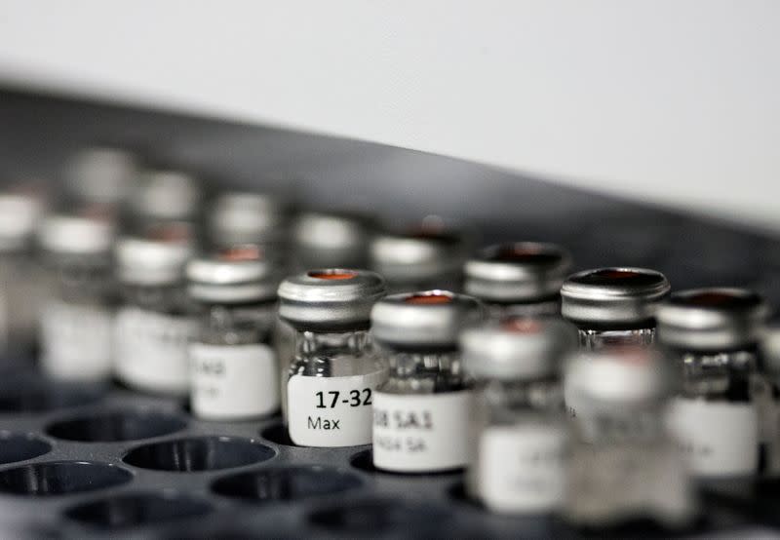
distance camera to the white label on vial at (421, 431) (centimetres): 21
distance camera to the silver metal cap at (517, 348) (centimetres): 19
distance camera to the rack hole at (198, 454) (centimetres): 23
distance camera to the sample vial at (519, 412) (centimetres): 19
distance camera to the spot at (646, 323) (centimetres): 21
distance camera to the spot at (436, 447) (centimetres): 21
